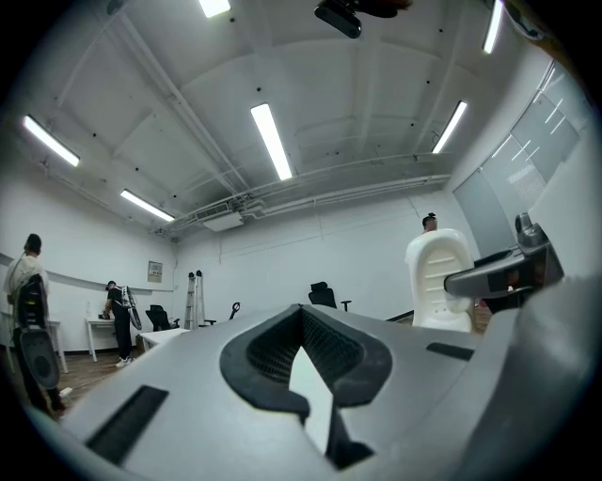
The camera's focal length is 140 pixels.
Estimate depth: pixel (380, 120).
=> I'd say 2.17 m.
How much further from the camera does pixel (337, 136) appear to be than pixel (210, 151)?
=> The gap is 0.46 m.
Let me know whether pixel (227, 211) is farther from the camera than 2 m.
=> yep
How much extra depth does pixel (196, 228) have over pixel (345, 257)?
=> That's about 0.70 m.
